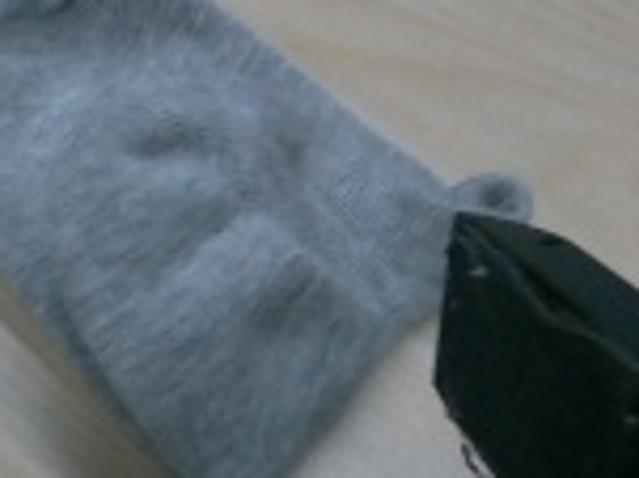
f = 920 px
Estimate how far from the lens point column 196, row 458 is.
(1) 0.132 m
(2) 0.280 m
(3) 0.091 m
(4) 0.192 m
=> (1)
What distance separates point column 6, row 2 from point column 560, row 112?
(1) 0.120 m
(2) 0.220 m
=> (1)
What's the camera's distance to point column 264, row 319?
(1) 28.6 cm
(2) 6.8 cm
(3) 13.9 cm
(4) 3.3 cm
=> (3)
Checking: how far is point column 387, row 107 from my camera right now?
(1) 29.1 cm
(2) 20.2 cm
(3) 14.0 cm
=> (2)
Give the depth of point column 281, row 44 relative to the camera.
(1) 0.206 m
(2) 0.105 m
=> (1)
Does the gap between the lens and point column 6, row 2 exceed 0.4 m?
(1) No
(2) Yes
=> (1)
